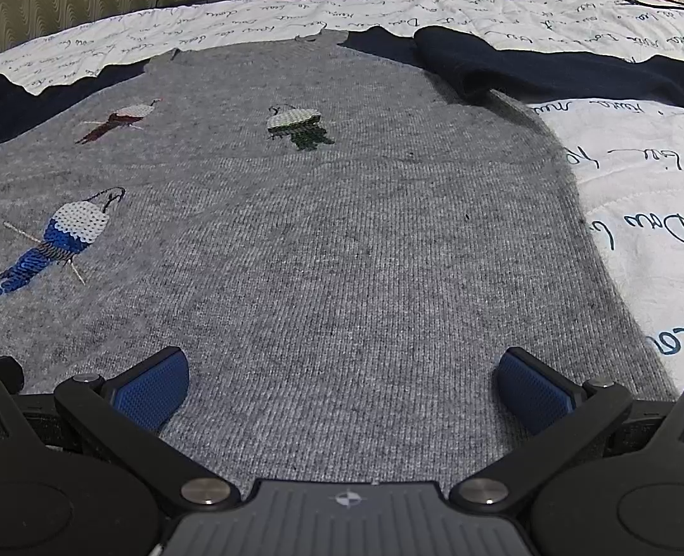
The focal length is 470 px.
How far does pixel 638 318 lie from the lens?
0.14 meters

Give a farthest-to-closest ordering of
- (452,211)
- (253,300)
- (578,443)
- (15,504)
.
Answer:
(452,211), (253,300), (578,443), (15,504)

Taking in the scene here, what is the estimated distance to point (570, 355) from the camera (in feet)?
0.43

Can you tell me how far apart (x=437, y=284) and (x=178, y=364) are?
86mm

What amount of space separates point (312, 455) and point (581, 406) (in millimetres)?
68

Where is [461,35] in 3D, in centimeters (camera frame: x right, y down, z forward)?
(9.5, -18.9, 32.8)

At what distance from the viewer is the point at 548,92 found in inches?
10.30

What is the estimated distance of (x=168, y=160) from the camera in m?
0.24

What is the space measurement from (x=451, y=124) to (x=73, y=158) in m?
0.23

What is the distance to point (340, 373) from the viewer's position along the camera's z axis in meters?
0.13

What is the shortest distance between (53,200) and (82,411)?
0.544 feet

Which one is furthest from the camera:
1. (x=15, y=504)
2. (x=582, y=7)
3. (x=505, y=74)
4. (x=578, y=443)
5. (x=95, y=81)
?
(x=582, y=7)

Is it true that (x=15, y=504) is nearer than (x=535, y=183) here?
Yes

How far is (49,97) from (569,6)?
61.0 cm

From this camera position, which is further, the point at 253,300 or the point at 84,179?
the point at 84,179

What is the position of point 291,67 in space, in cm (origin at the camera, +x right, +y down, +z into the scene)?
(-4.0, -16.3, 34.1)

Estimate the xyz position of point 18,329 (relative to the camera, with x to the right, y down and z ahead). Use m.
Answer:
(-0.125, 0.022, 0.151)

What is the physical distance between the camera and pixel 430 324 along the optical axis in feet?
0.47

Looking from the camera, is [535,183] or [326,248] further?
[535,183]

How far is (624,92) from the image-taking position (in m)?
0.28

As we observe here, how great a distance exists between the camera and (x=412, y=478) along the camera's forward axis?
0.11 metres

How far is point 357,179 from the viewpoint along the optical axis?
0.20 m

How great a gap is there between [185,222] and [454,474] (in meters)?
0.14
